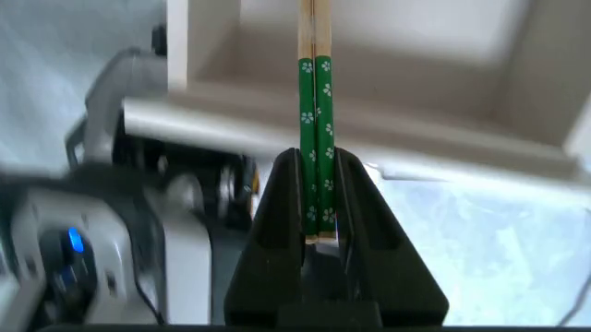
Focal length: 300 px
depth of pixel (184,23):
261 millimetres.
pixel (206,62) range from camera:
309 millimetres.
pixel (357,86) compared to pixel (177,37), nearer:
Pixel (177,37).
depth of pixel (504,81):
344 millimetres.
